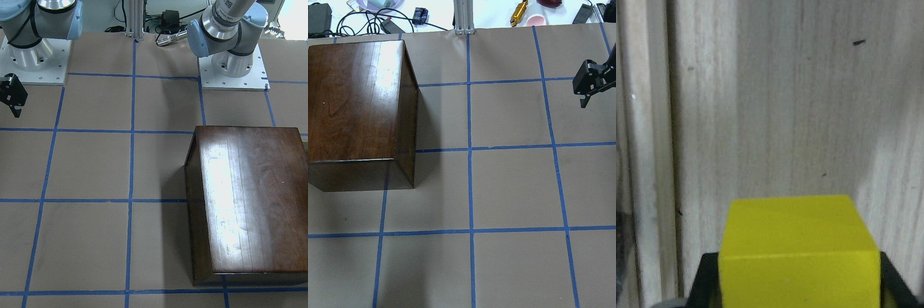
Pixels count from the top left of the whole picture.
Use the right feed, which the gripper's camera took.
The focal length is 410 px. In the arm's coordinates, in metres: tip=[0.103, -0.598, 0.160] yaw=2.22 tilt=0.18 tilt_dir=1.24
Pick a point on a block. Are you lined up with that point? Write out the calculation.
Block: at (799, 268)
Where the gripper would land: (793, 273)
Offset right in the image ≈ -0.004 m
Offset up in the image ≈ 0.023 m
Image right, in the arm's axes = (cos(yaw), sin(yaw)) = (cos(2.22), sin(2.22)) = (-0.605, 0.797)
Image up, in the arm's axes = (-sin(yaw), cos(yaw)) = (-0.797, -0.605)
Move = offset right * image right + offset up * image up = -0.004 * (-0.605, 0.797) + 0.023 * (-0.797, -0.605) = (-0.016, -0.017) m
Goal = tip + move = (0.103, -0.598) + (-0.016, -0.017) = (0.087, -0.615) m
Distance to move = sqrt((-0.016)^2 + (-0.017)^2) = 0.023 m
Lined up (within 0.02 m)? 0.023 >= 0.02, so no
